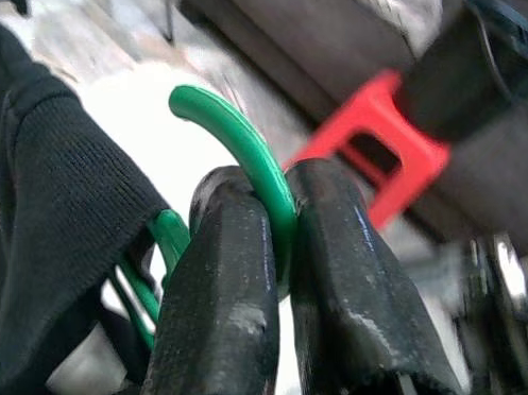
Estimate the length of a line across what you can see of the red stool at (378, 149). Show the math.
True span ≈ 28.9 cm
Endpoints: (338, 109), (421, 191)
Span in the image = √((421 - 338)² + (191 - 109)²) = 117 px
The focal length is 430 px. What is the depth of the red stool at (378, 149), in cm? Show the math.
Distance = focal length × true span / span in the image = 430 × 28.9 / 117 = 106.2 cm
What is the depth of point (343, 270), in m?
0.06
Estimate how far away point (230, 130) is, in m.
0.08
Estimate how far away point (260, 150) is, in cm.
7.9
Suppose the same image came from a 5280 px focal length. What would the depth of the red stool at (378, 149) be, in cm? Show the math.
Distance = focal length × true span / span in the image = 5280 × 28.9 / 117 = 1304.2 cm
